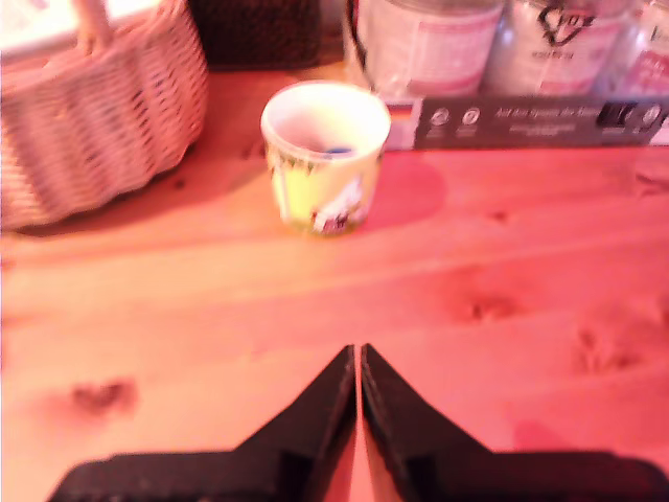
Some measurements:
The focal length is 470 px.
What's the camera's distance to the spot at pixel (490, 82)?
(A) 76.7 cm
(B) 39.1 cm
B
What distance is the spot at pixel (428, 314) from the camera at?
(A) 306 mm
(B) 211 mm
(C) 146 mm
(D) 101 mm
A
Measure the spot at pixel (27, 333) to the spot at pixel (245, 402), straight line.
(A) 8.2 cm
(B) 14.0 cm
B
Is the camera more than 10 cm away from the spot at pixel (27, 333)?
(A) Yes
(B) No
A
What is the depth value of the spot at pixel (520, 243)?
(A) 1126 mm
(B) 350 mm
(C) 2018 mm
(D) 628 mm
B
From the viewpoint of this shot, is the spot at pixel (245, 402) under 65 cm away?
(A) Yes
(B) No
A
